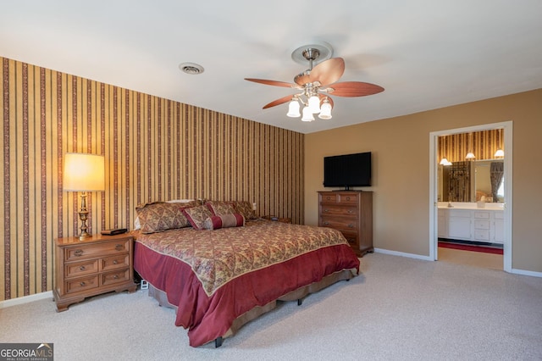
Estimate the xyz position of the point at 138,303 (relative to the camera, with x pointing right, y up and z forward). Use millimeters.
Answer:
(-1368, -1271, 2773)

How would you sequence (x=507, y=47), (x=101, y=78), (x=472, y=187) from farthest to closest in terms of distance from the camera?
(x=472, y=187) → (x=101, y=78) → (x=507, y=47)

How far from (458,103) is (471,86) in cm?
77

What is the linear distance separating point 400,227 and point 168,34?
448 centimetres

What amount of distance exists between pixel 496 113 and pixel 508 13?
92.7 inches

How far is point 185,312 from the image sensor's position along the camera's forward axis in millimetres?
2021

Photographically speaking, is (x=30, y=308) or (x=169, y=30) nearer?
(x=169, y=30)

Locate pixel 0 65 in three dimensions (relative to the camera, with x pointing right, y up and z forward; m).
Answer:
(-2.69, 1.14, 2.68)

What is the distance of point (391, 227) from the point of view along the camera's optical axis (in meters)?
4.82

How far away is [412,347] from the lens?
201cm

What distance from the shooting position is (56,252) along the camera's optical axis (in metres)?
2.73

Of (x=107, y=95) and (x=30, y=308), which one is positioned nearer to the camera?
(x=30, y=308)

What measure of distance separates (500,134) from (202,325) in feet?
21.5

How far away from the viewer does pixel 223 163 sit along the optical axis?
4594mm

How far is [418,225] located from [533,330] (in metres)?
2.35

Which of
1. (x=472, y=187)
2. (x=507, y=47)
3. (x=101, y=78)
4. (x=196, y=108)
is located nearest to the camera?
(x=507, y=47)

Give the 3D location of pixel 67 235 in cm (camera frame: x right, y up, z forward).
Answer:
(-231, -62, 305)

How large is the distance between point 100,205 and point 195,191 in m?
1.30

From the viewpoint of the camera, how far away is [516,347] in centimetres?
199

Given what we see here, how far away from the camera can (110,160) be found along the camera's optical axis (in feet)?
11.1

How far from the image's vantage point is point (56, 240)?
284 cm

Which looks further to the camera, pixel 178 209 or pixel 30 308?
pixel 178 209

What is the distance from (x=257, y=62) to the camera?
2709 millimetres
